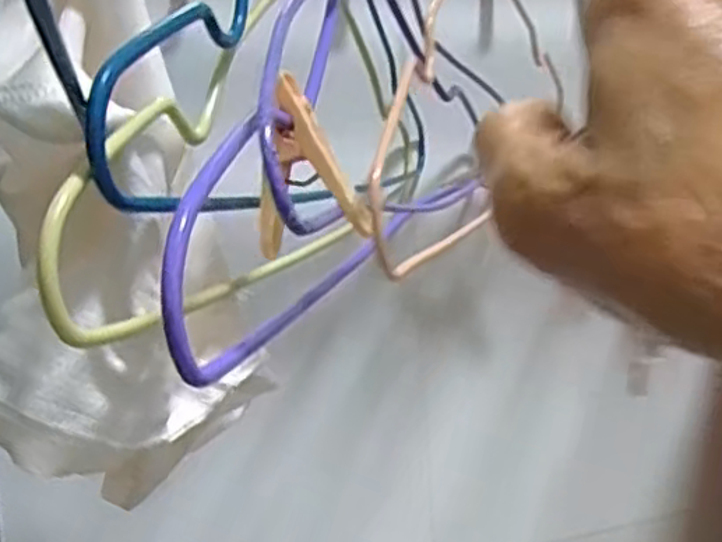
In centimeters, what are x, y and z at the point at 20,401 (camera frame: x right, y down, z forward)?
(-8.6, 3.3, 21.2)

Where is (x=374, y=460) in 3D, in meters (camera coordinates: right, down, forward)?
(0.009, 0.127, 0.571)

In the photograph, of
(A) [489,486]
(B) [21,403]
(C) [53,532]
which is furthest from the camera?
(A) [489,486]

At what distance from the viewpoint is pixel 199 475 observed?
0.517m

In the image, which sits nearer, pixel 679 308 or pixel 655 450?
pixel 679 308

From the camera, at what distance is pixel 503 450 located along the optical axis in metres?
0.612

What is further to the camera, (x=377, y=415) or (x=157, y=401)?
(x=377, y=415)

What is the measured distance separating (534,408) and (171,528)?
271 mm

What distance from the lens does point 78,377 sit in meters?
0.216

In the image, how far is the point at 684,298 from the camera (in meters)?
0.141

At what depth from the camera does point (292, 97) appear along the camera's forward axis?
24.5 centimetres

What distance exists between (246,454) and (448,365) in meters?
0.157

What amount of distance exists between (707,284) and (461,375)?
0.468 metres

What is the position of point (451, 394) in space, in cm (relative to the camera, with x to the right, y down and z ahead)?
(6.4, 8.7, 59.7)

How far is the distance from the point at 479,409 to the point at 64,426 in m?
0.426

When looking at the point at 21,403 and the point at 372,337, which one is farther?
the point at 372,337

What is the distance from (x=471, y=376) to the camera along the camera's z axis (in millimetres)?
604

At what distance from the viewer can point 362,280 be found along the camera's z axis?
55.9 cm

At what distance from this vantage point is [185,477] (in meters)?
0.513

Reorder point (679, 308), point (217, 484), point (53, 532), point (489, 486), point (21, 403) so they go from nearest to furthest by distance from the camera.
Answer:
point (679, 308), point (21, 403), point (53, 532), point (217, 484), point (489, 486)

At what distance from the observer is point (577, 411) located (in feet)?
2.066

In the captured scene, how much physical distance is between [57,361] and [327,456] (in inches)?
14.20

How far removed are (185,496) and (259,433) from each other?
0.192 feet
